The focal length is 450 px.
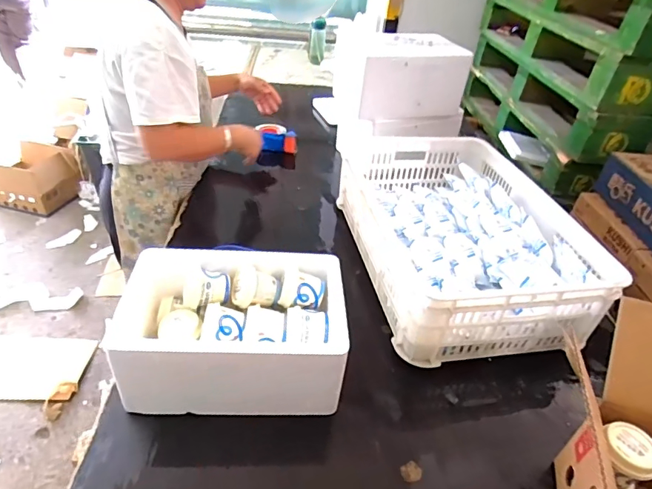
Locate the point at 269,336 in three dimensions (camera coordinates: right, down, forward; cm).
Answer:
(-9.1, 14.9, 72.3)

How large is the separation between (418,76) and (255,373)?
89.7cm

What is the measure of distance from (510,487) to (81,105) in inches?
94.57

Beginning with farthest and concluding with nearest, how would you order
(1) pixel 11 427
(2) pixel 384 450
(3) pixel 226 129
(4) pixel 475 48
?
(4) pixel 475 48 > (1) pixel 11 427 > (3) pixel 226 129 > (2) pixel 384 450

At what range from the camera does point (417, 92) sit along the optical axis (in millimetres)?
1247

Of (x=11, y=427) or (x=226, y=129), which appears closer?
(x=226, y=129)

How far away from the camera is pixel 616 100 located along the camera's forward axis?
1217 mm

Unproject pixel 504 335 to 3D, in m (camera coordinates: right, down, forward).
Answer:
(0.334, 0.169, 0.838)

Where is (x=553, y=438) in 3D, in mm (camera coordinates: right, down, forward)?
(358, 306, 708)

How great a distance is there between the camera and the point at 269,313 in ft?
2.42

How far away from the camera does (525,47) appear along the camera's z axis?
62.56 inches

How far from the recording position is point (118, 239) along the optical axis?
1.19m

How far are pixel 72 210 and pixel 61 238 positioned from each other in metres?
0.23

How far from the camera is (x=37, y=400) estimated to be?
1.52m

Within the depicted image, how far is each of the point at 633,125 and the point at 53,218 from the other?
8.137 feet

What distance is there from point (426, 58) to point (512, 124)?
2.054 feet

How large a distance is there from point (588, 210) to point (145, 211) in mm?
1176

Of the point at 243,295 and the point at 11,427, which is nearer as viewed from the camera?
the point at 243,295

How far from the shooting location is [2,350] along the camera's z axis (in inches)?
65.50

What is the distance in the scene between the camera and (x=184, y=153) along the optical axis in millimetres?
1019

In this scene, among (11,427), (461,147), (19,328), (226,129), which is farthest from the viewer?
(19,328)

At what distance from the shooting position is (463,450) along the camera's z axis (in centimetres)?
68.8

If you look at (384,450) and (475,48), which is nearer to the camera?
(384,450)
